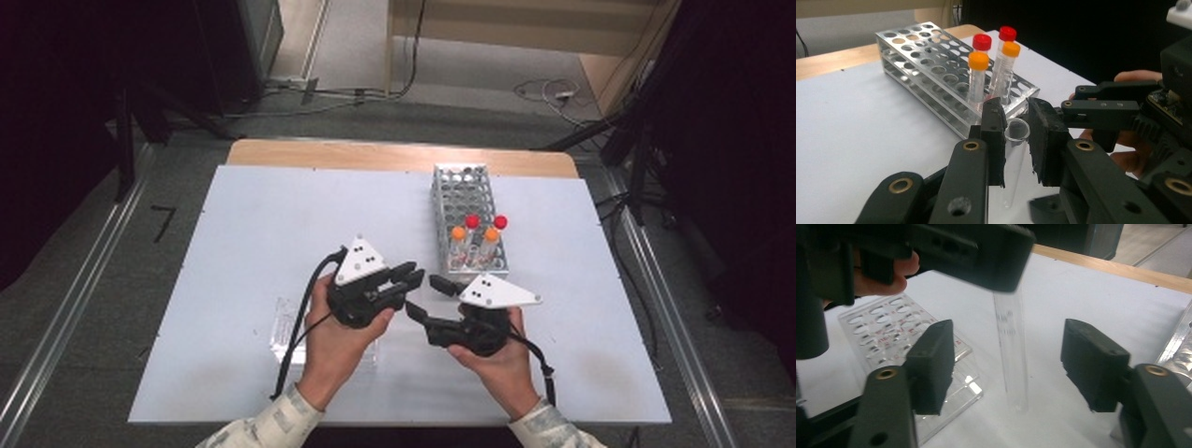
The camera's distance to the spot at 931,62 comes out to two hundred eighty-two millimetres.
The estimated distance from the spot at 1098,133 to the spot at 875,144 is two hundred fifty-one millimetres.
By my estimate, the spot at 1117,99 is one hundred fifty-four millimetres from the camera.
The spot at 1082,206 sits sixty-eight millimetres from the camera.
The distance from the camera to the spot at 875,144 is two hundred fifty-four millimetres.
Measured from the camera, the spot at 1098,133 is one hundred sixty millimetres away.
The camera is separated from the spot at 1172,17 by one hundred six millimetres.
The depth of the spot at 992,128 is eighty-two millimetres.
